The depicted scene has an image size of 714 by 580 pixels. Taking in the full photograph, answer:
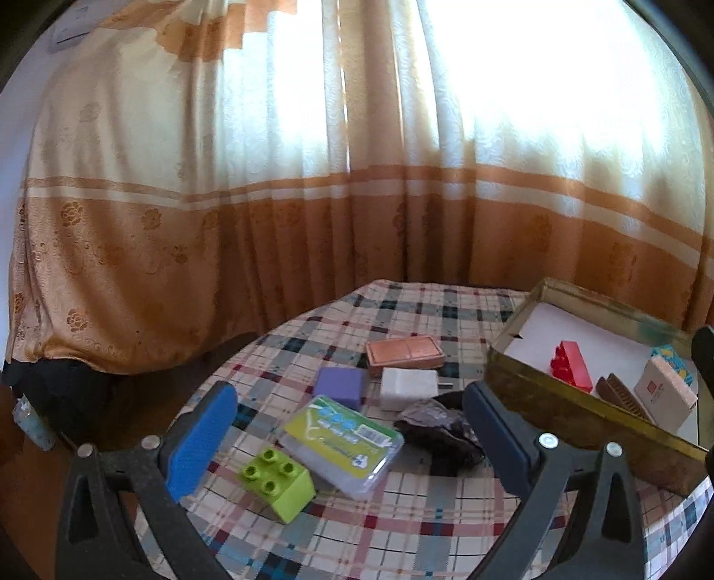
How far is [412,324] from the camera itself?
32.5 centimetres

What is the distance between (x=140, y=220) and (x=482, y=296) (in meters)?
0.996

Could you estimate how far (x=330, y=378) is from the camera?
226mm

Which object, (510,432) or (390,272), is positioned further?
(390,272)

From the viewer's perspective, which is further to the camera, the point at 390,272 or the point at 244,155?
the point at 244,155

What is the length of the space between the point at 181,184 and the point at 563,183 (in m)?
1.167

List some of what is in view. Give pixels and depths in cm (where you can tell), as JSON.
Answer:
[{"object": "purple block", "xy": [340, 386], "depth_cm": 21.7}, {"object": "dark crumpled wrapper", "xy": [440, 428], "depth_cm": 16.0}, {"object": "green-lidded clear case", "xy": [340, 439]}, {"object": "white block", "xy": [408, 382], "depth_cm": 21.3}, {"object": "copper flat box", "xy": [405, 350], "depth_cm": 26.0}, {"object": "green brick", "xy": [276, 484], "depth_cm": 11.4}]

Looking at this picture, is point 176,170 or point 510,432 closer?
point 510,432

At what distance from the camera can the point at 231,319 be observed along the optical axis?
117.3 centimetres

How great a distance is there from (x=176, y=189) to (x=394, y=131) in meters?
0.828

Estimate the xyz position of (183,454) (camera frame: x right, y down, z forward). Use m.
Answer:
(-0.050, 0.047, 0.057)

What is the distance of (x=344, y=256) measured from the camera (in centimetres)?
71.9

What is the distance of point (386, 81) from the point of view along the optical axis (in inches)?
17.94

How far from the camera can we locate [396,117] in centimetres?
49.3

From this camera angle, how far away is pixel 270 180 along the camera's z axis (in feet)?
2.690

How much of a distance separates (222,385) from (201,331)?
3.602 ft

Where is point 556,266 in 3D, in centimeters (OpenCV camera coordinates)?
(36.5, -4.9, 40.2)

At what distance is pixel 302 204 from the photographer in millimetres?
788
